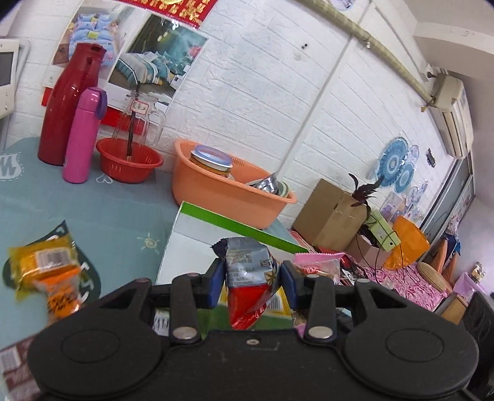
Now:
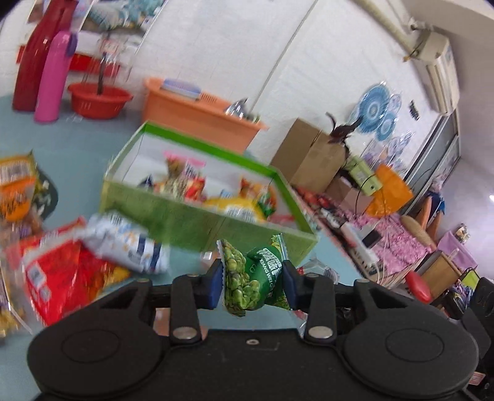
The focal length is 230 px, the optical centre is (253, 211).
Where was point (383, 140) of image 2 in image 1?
[402, 192]
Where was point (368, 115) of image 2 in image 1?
[388, 170]
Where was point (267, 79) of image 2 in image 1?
[293, 142]
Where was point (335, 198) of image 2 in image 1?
[355, 256]
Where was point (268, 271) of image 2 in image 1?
hidden
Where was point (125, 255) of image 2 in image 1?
hidden
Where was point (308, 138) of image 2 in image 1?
[332, 199]
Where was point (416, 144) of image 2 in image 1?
[433, 190]
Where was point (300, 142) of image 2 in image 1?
[324, 204]
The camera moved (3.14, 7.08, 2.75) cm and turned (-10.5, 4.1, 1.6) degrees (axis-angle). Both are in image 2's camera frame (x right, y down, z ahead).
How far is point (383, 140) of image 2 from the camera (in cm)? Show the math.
Same point in image 1: (402, 192)
Lens distortion: too large to triangulate
Depth by eye ≈ 127.0 cm
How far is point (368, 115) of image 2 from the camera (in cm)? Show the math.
Same point in image 1: (388, 170)
Lens distortion: too large to triangulate
Depth by eye ≈ 105.6 cm
